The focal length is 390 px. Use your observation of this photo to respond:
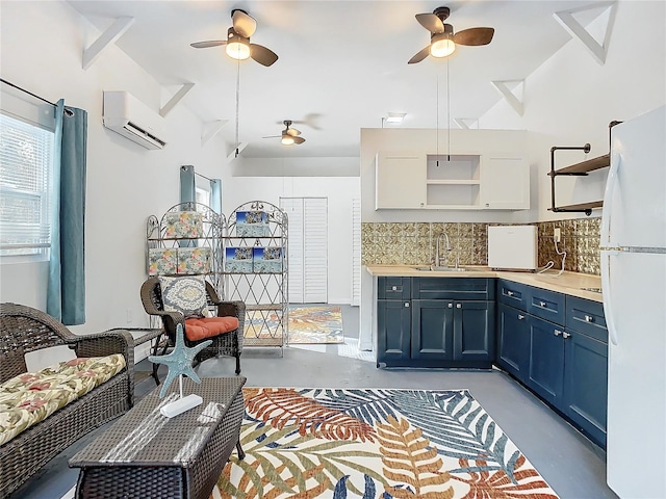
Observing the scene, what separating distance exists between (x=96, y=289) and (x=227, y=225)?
155 centimetres

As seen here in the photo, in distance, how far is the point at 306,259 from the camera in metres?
7.13

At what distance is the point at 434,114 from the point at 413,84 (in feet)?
3.52

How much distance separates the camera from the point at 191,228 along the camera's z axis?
388cm

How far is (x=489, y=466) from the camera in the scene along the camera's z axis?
2.04 metres

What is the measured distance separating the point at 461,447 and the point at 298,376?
1537 millimetres

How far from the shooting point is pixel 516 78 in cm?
408

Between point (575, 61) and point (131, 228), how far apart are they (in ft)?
13.8

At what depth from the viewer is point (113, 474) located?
56.2 inches

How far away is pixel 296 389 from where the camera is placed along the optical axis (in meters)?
3.07

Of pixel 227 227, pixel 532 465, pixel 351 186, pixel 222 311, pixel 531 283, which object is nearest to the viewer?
pixel 532 465

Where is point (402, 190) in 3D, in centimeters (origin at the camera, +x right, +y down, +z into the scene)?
(69, -59, 391)

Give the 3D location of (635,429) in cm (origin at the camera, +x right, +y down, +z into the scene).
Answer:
(122, 73, 158)

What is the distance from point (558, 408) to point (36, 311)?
3280 millimetres

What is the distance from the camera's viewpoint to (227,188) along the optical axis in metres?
6.80

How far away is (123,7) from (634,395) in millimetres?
3868

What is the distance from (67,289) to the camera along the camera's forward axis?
106 inches

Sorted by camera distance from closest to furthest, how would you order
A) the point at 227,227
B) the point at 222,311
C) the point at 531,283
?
the point at 531,283 < the point at 222,311 < the point at 227,227

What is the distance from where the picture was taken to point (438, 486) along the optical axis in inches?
74.2

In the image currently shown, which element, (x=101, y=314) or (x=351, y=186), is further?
(x=351, y=186)

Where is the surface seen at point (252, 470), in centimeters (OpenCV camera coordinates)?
(-41, 112, 198)

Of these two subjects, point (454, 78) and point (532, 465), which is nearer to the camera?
point (532, 465)

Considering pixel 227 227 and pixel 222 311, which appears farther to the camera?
pixel 227 227
